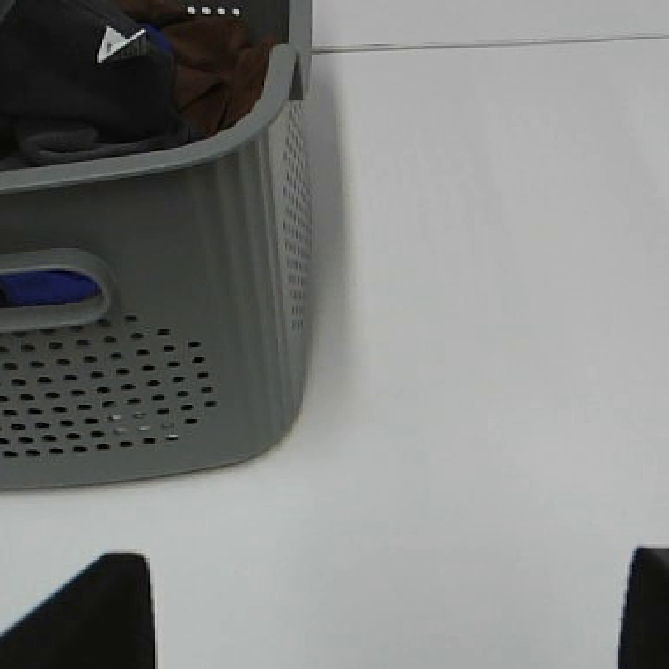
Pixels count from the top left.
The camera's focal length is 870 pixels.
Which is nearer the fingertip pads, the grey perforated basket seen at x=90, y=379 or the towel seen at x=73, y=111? The grey perforated basket
